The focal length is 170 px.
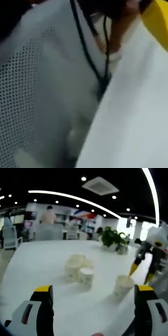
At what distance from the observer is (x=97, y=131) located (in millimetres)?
244

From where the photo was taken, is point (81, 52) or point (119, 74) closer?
point (81, 52)

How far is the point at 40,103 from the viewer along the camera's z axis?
21.1 centimetres

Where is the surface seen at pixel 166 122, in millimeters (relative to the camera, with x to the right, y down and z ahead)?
(130, 58, 239)

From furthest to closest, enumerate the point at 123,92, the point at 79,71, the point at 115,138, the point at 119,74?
the point at 119,74, the point at 123,92, the point at 79,71, the point at 115,138

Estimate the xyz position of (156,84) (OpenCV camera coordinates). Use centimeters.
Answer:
(12.9, -0.3, 28.6)

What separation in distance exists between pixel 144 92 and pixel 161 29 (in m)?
0.172

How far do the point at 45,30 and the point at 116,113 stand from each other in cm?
16.3

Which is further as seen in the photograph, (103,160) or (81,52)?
(81,52)

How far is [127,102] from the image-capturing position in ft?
0.883

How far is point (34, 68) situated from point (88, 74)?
9.8 cm

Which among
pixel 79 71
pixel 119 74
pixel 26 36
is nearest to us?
pixel 26 36

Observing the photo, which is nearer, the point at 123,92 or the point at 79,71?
the point at 79,71

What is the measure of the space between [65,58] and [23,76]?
6.7cm

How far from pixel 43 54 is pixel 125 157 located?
177mm

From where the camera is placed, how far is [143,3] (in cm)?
14.0

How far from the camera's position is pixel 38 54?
0.200 metres

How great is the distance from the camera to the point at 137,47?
0.349 m

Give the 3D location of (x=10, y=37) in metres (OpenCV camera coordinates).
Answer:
(-0.083, -0.054, 0.171)

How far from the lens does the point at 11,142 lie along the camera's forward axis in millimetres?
181

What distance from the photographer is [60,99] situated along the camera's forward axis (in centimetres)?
23.6

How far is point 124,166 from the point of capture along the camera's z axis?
0.207m

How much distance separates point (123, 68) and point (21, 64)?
0.638 feet
